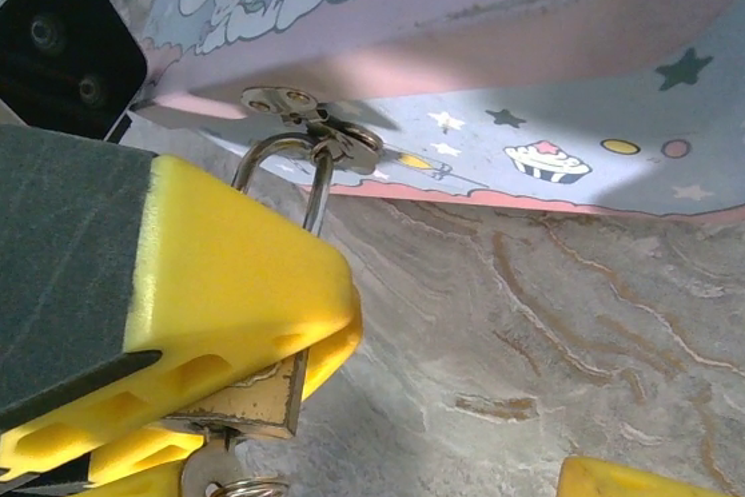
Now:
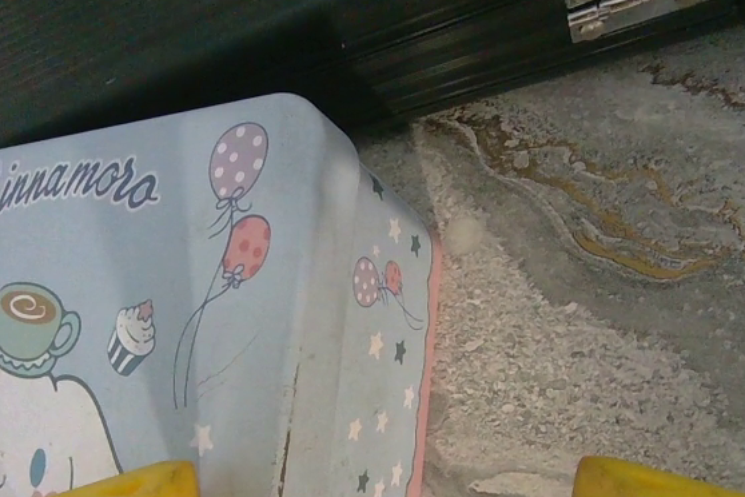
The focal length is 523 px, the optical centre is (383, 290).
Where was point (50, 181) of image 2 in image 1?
out of view
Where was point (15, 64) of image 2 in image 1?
out of view
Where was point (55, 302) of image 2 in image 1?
out of view
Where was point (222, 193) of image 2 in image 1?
out of view
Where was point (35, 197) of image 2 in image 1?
out of view
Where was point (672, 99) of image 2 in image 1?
out of view
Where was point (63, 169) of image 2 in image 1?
out of view
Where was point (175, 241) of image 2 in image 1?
out of view
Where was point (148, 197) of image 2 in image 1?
out of view
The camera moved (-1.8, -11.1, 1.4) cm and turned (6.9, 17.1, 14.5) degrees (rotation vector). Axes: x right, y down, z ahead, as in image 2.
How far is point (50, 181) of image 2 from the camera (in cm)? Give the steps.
Same point in image 1: out of view, so can't triangulate
Depth ≈ 13.3 cm
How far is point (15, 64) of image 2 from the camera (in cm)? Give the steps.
Same point in image 1: out of view, so can't triangulate
Depth ≈ 17.8 cm
